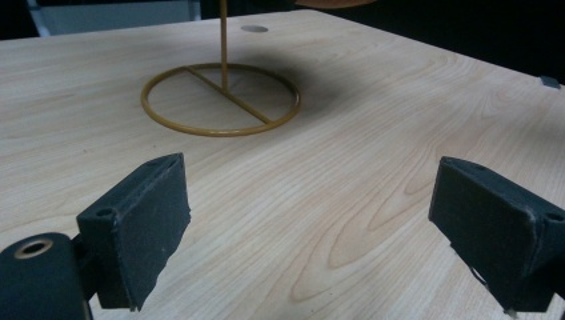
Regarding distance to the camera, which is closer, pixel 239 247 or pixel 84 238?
pixel 84 238

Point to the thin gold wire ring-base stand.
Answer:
[221,100]

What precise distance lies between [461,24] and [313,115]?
1.664 feet

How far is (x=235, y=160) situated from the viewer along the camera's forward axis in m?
0.22

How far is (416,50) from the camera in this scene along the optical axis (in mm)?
517

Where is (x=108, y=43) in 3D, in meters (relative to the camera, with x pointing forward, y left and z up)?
(0.401, 0.243, 0.163)

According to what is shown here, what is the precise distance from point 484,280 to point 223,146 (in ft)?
0.64

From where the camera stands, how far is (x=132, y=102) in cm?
27.9

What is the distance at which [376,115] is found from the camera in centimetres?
30.4

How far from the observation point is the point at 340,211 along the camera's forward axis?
0.624 ft

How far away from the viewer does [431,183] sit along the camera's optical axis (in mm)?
222

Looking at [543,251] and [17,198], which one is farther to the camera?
[17,198]

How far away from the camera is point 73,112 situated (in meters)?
0.26

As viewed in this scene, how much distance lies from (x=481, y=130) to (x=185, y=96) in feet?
1.01

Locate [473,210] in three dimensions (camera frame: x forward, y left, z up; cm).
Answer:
(7.7, -5.1, -1.3)

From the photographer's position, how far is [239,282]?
14.6 cm

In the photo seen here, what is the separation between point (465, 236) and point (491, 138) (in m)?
0.27

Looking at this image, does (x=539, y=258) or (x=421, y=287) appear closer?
(x=539, y=258)
